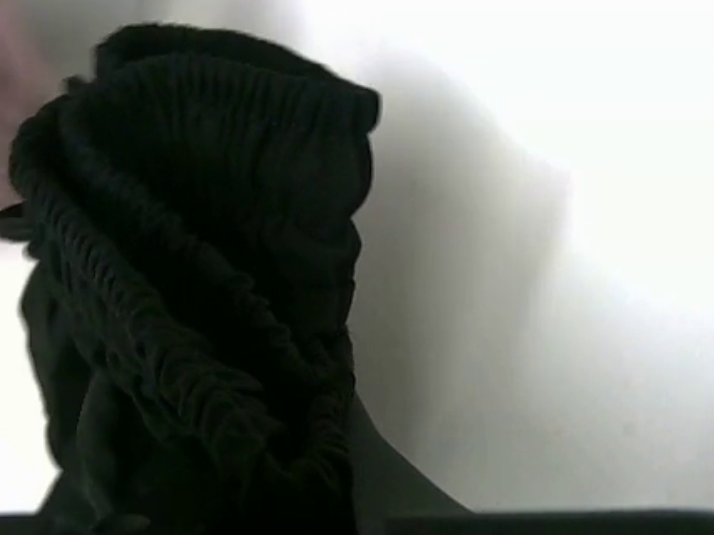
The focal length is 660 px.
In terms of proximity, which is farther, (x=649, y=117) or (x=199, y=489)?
(x=649, y=117)

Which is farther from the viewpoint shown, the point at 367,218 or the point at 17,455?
the point at 17,455

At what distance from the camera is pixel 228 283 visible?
134mm

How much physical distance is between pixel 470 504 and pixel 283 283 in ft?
0.489

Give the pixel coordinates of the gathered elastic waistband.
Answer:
(204, 305)

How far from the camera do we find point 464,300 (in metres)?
0.244

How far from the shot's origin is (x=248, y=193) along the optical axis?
152 mm

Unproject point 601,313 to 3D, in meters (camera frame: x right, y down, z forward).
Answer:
(0.082, 0.016, 0.223)

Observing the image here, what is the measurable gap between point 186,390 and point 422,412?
0.537 feet

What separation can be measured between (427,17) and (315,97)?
0.351ft

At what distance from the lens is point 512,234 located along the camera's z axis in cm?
23.3

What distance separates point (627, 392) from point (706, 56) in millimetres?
107

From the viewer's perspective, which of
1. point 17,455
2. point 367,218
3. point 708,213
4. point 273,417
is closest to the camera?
point 273,417

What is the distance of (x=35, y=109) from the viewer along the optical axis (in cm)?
19.1

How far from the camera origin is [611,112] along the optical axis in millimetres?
214

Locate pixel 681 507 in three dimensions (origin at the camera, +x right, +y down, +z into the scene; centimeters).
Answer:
(10.9, 8.0, 21.8)

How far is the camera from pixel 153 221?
0.138 metres

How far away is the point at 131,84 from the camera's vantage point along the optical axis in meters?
0.146
